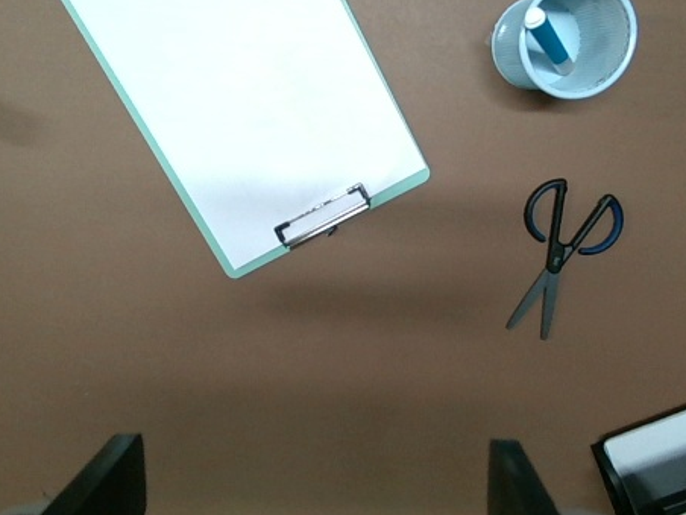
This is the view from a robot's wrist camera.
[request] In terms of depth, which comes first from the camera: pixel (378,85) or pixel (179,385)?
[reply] Pixel (378,85)
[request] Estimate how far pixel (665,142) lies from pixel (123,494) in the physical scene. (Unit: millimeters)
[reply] 565 millimeters
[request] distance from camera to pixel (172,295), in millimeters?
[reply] 590 millimeters
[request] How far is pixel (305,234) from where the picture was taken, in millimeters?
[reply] 564 millimeters
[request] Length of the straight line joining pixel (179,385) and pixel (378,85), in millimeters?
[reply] 362 millimeters
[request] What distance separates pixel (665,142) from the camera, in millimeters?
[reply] 544 millimeters
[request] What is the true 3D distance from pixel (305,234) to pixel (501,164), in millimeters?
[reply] 198 millimeters
